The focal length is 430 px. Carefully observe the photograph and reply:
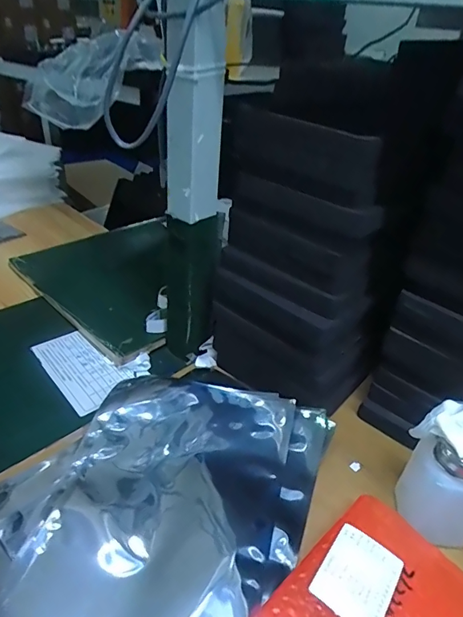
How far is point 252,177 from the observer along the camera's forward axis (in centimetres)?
43.7

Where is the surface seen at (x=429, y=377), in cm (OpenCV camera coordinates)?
(19.9, 7.0, 43.5)

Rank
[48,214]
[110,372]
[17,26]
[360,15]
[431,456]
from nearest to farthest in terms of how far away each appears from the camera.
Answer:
[431,456] < [110,372] < [48,214] < [360,15] < [17,26]

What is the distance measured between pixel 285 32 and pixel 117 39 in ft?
2.173

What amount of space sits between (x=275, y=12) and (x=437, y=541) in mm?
1209

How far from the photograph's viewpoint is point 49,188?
953mm

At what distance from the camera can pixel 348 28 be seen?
118.0cm

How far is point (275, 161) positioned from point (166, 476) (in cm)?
31.6

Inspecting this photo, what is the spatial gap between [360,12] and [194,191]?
1.062m

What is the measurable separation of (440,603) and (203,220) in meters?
0.394

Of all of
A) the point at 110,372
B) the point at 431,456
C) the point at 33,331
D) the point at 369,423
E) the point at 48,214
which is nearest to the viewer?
the point at 431,456

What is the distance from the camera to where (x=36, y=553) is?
0.344 metres

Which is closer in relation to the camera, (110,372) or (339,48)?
(110,372)

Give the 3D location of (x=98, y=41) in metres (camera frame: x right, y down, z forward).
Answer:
(-0.192, -0.385, 0.622)

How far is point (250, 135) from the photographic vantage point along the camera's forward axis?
0.413 metres

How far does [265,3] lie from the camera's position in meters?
1.072

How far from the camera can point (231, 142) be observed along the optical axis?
17.17 inches

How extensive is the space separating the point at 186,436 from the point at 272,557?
0.144 m

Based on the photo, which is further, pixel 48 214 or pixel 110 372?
pixel 48 214

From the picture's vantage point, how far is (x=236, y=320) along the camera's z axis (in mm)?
515

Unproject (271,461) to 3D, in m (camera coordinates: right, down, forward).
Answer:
(0.039, 0.152, 0.430)

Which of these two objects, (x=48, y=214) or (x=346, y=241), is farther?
(x=48, y=214)

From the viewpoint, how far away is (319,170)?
386mm
